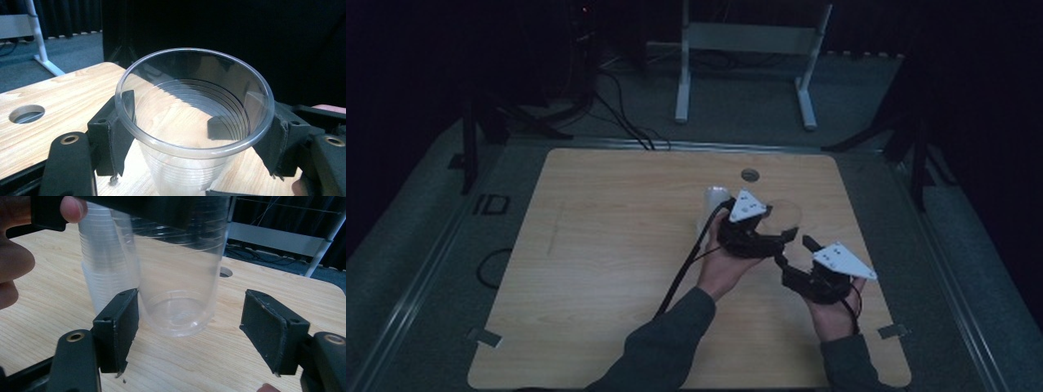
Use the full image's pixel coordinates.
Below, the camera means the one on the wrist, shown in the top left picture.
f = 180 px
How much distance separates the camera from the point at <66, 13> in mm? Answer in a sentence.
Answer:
Its depth is about 1881 mm.
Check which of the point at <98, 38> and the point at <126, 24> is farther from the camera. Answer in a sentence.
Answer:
The point at <98, 38> is farther.
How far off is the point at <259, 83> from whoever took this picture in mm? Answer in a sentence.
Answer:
I'd say 88 mm.
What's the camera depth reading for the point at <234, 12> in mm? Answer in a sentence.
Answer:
That's 828 mm.
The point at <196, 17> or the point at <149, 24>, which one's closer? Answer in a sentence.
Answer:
The point at <196, 17> is nearer.
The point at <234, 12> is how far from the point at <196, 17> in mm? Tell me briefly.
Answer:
Roughly 211 mm in a straight line.
